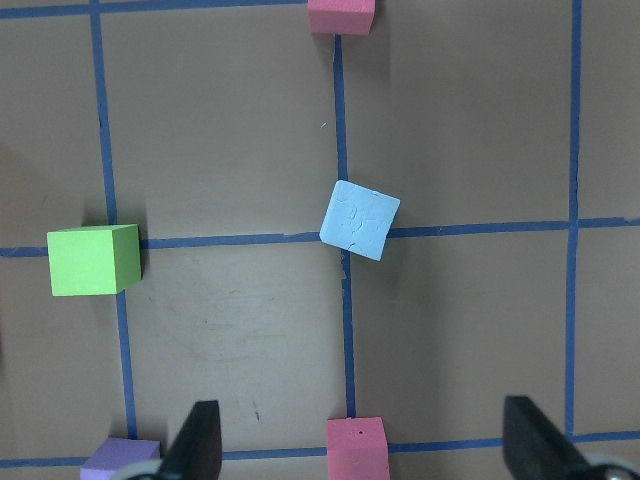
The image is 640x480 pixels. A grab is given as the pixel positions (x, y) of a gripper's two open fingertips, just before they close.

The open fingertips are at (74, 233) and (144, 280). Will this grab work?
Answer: No

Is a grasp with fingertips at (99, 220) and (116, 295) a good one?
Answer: Yes

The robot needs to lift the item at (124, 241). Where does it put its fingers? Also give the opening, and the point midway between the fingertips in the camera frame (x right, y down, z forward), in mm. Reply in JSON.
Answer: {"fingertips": [[94, 217], [102, 298]], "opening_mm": 80, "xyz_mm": [-220, 16, 454]}

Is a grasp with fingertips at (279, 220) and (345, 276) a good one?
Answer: No

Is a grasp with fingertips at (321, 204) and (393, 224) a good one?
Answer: Yes

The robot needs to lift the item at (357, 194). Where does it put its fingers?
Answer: [[316, 205], [395, 231]]

